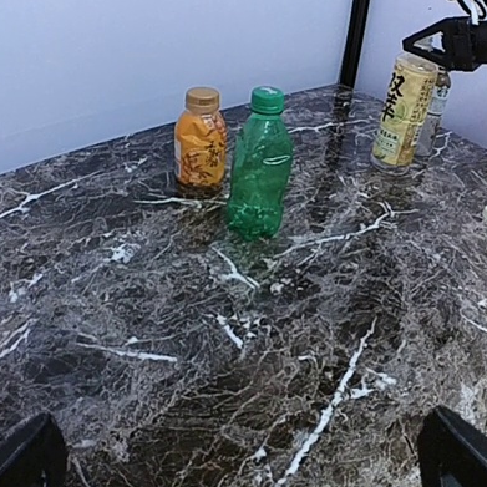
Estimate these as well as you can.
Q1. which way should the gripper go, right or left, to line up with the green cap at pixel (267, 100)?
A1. Right.

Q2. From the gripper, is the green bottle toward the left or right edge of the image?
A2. Right.

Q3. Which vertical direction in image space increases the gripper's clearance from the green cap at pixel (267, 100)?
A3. Down.

